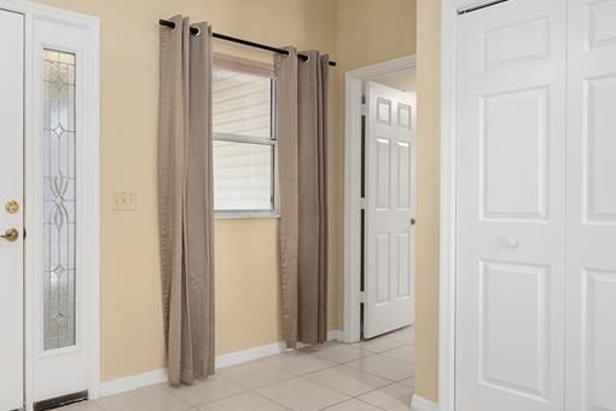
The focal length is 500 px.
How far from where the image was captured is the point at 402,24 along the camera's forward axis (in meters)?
3.75

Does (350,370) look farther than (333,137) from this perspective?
No

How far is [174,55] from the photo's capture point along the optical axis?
9.47 ft

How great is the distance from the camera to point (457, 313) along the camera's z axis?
9.06 ft

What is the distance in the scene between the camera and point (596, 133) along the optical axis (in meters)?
2.35

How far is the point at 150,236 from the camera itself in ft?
9.43

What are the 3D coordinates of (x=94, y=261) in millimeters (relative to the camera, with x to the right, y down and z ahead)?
(-1183, 313, 2593)

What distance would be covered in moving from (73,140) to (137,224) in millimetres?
607

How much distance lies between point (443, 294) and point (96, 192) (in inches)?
74.5

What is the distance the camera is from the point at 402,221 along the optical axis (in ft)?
14.9

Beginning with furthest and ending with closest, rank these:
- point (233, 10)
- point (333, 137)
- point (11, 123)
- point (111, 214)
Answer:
point (333, 137), point (233, 10), point (111, 214), point (11, 123)

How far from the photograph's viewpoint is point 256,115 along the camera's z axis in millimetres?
3640

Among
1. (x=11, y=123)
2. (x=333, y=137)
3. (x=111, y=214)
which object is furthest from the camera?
(x=333, y=137)

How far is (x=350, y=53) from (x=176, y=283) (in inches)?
89.4

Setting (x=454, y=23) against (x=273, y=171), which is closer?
(x=454, y=23)

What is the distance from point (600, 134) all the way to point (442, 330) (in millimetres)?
1122

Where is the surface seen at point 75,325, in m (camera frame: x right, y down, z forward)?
(-1.28, 0.66, 2.55)

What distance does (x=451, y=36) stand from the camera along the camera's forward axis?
107 inches

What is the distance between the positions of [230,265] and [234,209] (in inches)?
15.2

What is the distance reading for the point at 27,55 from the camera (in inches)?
90.8

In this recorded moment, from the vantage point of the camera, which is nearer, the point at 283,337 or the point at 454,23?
the point at 454,23

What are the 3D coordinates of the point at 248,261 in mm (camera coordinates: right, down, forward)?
(-443, 390, 3485)

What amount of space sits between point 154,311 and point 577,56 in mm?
2412
